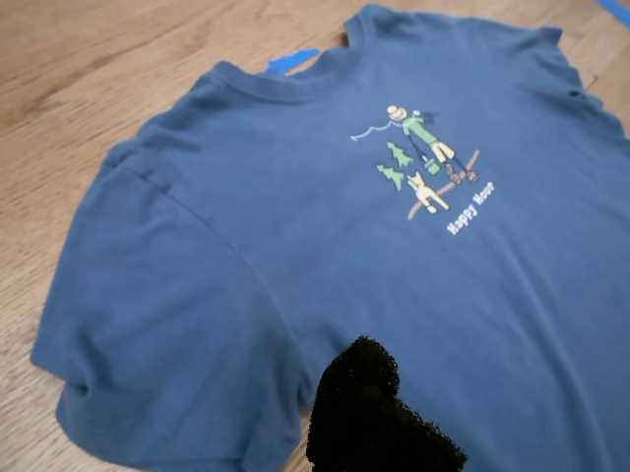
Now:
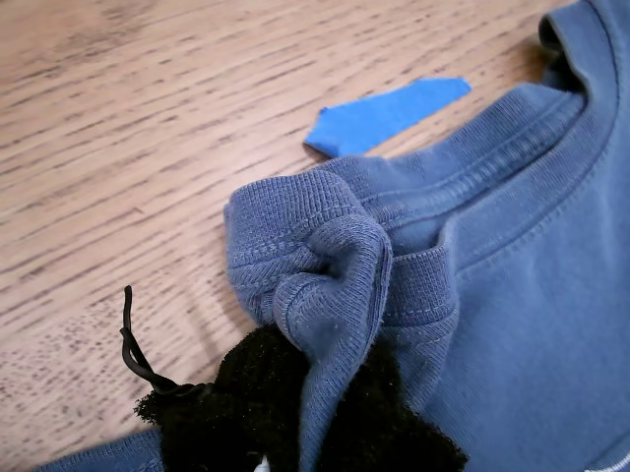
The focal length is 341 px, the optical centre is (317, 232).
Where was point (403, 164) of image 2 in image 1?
[296, 73]
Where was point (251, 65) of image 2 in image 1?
[243, 51]
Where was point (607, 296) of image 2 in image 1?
[361, 101]
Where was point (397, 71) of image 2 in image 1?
[292, 48]
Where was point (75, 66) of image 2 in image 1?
[190, 56]
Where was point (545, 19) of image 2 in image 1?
[344, 24]
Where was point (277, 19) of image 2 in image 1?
[248, 36]
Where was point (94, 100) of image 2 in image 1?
[199, 65]
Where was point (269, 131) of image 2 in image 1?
[253, 69]
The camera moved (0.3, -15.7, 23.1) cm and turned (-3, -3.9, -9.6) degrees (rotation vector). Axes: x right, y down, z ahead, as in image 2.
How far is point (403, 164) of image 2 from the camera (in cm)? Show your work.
Same point in image 1: (296, 73)
Lens distortion: small
Without the rotation = (296, 73) rotated by (3, 3.9, 9.6) degrees = (348, 51)
Shift in y = 51 - 164 = -113 px
Pixels from centre = 51 - 232 = -181 px
Depth = (focal length · move down - pixels from centre · move ahead) / shift = (341 · (-15.7) - (-181) · 23.1) / (-113) = (-5353.7 - (-4181.1)) / (-113) = -1172.6 / (-113) = 10.4 cm
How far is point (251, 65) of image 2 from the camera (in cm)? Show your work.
Same point in image 1: (243, 51)
Lens distortion: small
Without the rotation = (243, 51) rotated by (3, 3.9, 9.6) degrees = (298, 21)
Shift in x = 298 - 251 = 47 px
Pixels from centre = 298 - 317 = -19 px
Depth = (focal length · move right - pixels from centre · move ahead) / shift = (341 · 0.3 - (-19) · 23.1) / 47 = (102.3 - (-438.9)) / 47 = 541.2 / 47 = 11.5 cm
